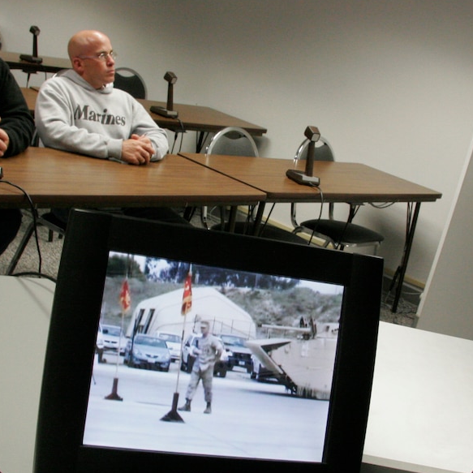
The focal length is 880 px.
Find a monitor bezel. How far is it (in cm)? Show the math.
Position in the image: (144, 465)
Edge pixels: (46, 356), (372, 375)
Apparent size = √((372 − 46)² + (375 − 356)²) = 327 px
Physical size ≈ 41.0 cm
Distance from the camera = focal length × physical size ÷ apparent size = 880 × 41.0 ÷ 327 = 110.3 cm
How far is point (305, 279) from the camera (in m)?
1.149
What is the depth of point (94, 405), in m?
1.096
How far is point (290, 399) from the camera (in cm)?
114.6
